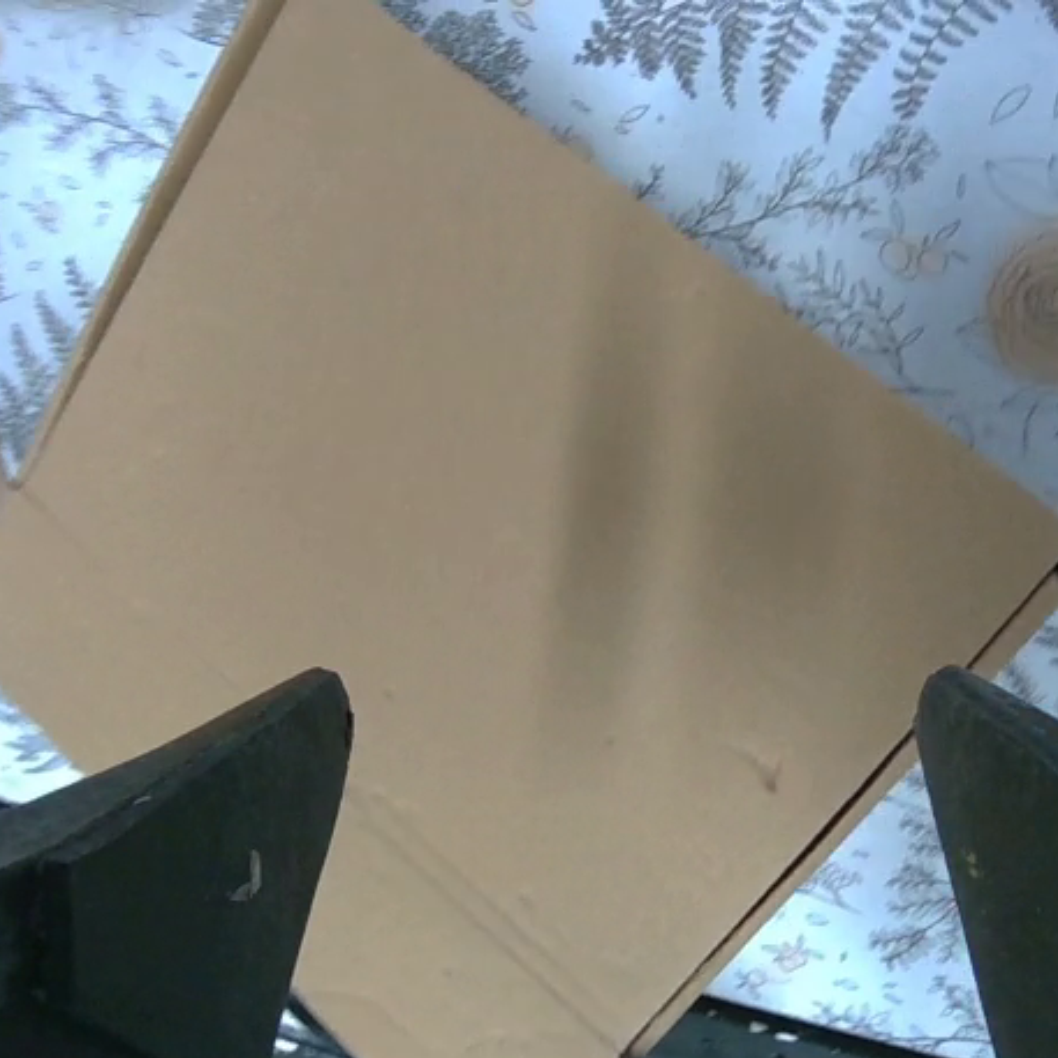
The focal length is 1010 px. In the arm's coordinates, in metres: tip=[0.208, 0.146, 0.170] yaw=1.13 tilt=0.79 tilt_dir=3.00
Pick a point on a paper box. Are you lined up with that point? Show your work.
Paper box: at (526, 464)
Spot straight below the gripper: (761, 587)
Gap right in the image ~ -0.062 m
Gap up in the image ~ 0.030 m
Image right, in the arm's axes = (cos(yaw), sin(yaw)) = (cos(1.13), sin(1.13)) = (0.427, 0.904)
Image up, in the arm's axes = (-sin(yaw), cos(yaw)) = (-0.904, 0.427)
Move = gap right * image right + gap up * image up = -0.062 * (0.427, 0.904) + 0.030 * (-0.904, 0.427) = (-0.054, -0.043) m
Target = tip + move = (0.208, 0.146) + (-0.054, -0.043) = (0.154, 0.103) m
Distance to move = sqrt((-0.054)**2 + (-0.043)**2) = 0.069 m
Lined up (within 0.02 m)? 0.069 >= 0.02, so no
